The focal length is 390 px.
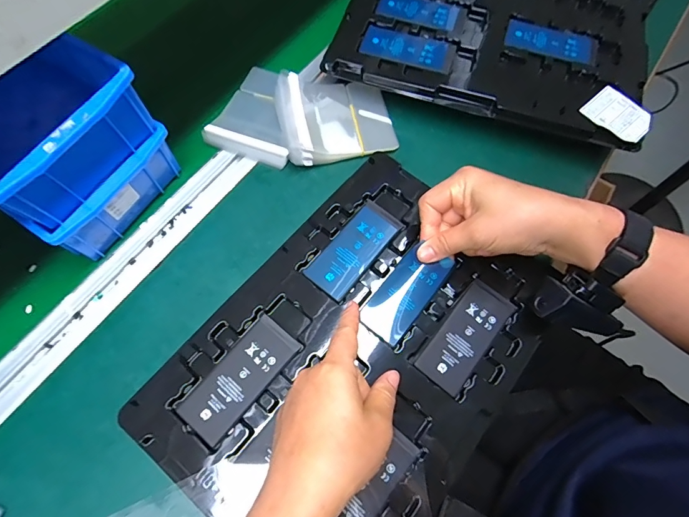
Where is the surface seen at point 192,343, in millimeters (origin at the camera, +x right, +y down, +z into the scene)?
(-127, 71, 329)

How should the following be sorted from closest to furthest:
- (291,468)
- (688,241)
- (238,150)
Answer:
1. (291,468)
2. (688,241)
3. (238,150)

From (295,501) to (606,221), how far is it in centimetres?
28.5

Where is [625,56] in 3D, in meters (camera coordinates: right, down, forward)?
(0.304, -0.218, 0.415)

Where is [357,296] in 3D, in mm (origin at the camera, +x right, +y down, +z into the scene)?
(12, 34, 345)

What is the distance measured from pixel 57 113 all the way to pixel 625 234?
1.548 feet

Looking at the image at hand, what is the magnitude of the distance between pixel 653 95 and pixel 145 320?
3.468 feet

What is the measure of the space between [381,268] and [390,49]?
244mm

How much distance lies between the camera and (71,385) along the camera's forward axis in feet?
1.047

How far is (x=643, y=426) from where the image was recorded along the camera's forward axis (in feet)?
1.188

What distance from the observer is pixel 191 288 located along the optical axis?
0.349m

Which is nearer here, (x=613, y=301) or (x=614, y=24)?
(x=613, y=301)

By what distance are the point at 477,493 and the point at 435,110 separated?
0.442 metres

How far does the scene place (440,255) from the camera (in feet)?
1.086

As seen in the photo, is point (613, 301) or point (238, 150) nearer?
point (613, 301)

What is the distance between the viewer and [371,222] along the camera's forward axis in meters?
0.373

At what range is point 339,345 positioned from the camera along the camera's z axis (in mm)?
277

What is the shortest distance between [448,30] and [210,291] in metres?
0.375

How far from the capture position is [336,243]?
36.6 cm

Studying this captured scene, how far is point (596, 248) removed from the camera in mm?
292

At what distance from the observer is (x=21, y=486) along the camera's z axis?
0.293 metres

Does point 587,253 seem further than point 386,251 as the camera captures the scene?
No

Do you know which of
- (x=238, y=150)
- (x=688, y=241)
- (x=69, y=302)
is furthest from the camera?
(x=238, y=150)
